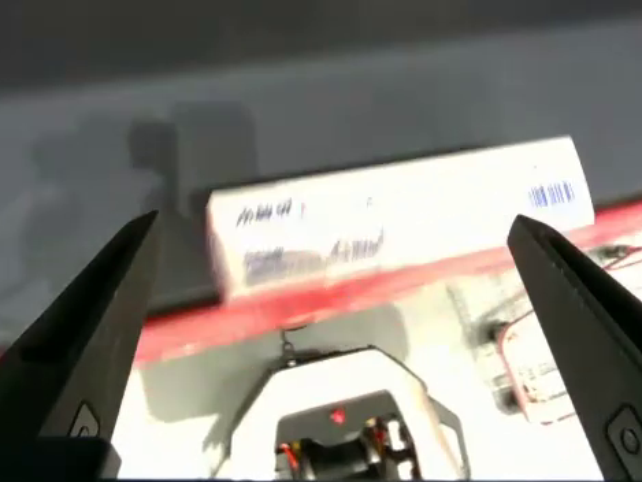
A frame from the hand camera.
Query: What's the additional depth of point (524, 177) compared with point (237, 267)?
(A) 4.3 centimetres (B) 2.3 centimetres
Result: (A) 4.3 centimetres
Query: I'd like the distance from the camera to point (34, 284).
(A) 21.8 centimetres (B) 12.6 centimetres
Result: (A) 21.8 centimetres
Query: Please determine whether point (70, 81) is closer to the camera than point (568, 286).
(A) Yes (B) No
Result: (B) No
Query: What's the depth of point (206, 264) in this frame?
(A) 24.0 centimetres (B) 46.3 centimetres (C) 12.4 centimetres (D) 89.6 centimetres
Result: (A) 24.0 centimetres
Query: how far away is point (206, 65) from the camera in this shot
(A) 278.7 centimetres (B) 57.6 centimetres (C) 26.2 centimetres (D) 126.7 centimetres
Result: (C) 26.2 centimetres
